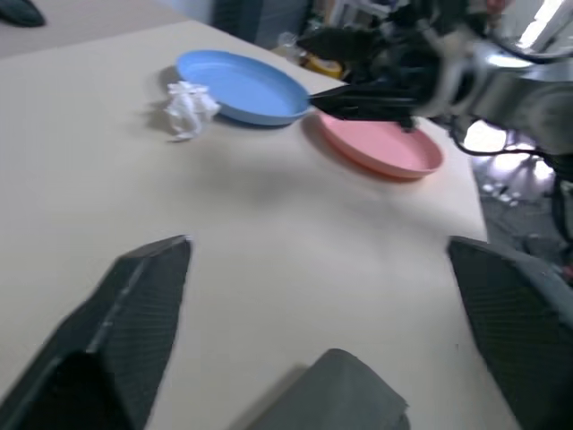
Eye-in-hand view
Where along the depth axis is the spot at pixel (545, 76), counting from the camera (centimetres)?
27.1
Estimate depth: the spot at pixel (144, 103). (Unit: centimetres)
40.9
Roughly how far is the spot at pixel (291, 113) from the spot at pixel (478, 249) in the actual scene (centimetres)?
43.7
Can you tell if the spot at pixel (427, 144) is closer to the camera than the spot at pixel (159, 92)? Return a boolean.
false
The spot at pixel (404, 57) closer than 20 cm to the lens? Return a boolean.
false
